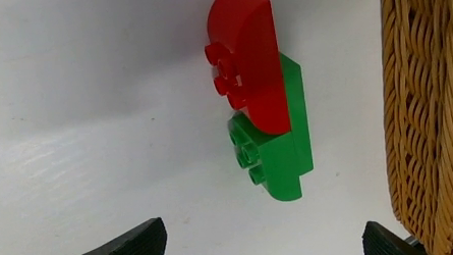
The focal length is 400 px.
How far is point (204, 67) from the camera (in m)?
0.19
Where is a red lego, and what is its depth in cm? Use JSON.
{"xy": [242, 48], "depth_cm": 15.6}
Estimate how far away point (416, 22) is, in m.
0.20
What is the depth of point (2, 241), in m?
0.18
